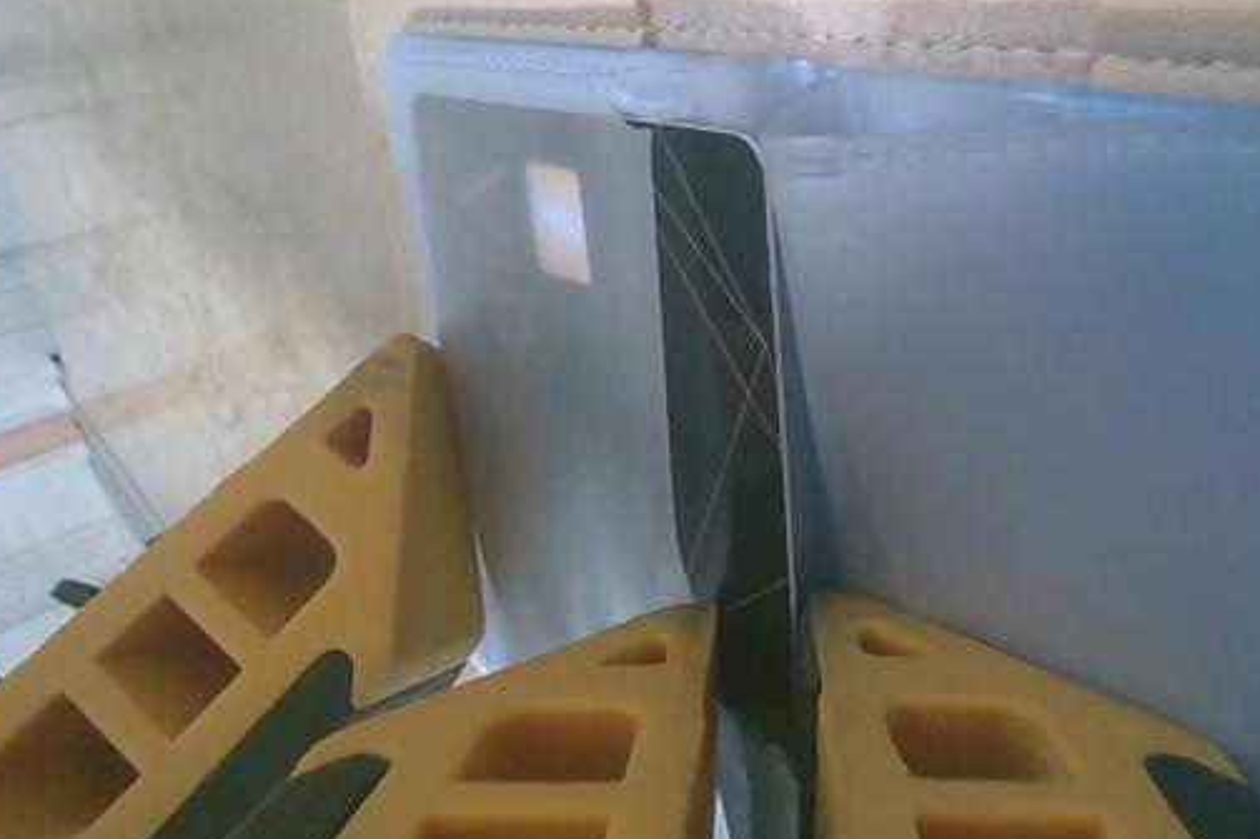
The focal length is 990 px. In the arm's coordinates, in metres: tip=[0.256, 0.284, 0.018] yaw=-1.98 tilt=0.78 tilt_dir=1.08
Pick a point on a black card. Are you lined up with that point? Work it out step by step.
Black card: at (727, 419)
Where the gripper would land if it went straight down: (767, 642)
Gap right in the picture ≈ -0.005 m
Gap up in the picture ≈ 0.022 m
Picture right, in the arm's axes = (cos(yaw), sin(yaw)) = (cos(-1.98), sin(-1.98)) = (-0.398, -0.917)
Picture up, in the arm's axes = (-sin(yaw), cos(yaw)) = (0.917, -0.398)
Move = gap right × picture right + gap up × picture up = -0.005 × (-0.398, -0.917) + 0.022 × (0.917, -0.398) = (0.022, -0.004) m
Goal = tip + move = (0.256, 0.284) + (0.022, -0.004) = (0.278, 0.280) m
Distance to move = √(0.022² + (-0.004)²) = 0.022 m
Lined up (within 0.02 m)? 0.022 ≥ 0.02, so no
